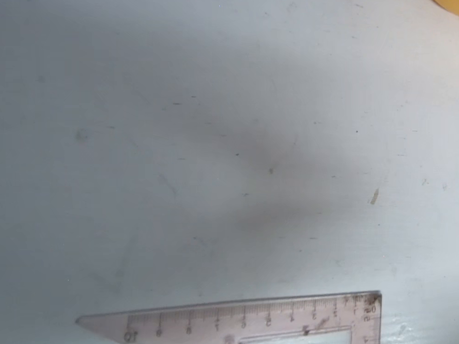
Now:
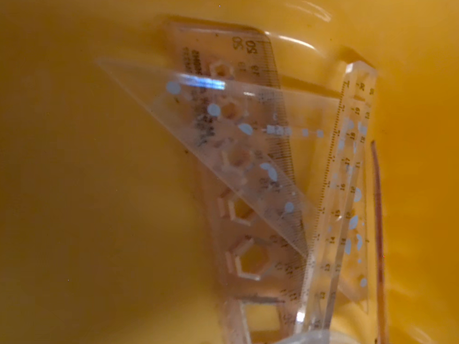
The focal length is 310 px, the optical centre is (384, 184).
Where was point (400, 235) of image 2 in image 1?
out of view
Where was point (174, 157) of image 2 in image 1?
out of view
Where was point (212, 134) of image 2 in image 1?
out of view
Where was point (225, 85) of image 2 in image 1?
out of view
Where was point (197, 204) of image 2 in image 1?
out of view
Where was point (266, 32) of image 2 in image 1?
out of view
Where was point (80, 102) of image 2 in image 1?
out of view
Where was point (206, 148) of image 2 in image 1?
out of view
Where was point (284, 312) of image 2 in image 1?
out of view
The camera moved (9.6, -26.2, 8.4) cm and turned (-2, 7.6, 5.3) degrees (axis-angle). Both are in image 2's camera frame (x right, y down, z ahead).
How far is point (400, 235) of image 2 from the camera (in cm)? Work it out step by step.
Same point in image 1: out of view, so can't triangulate
Depth by eye ~ 13.0 cm
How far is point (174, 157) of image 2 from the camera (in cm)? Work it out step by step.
Same point in image 1: out of view, so can't triangulate
Depth by eye ~ 10.3 cm
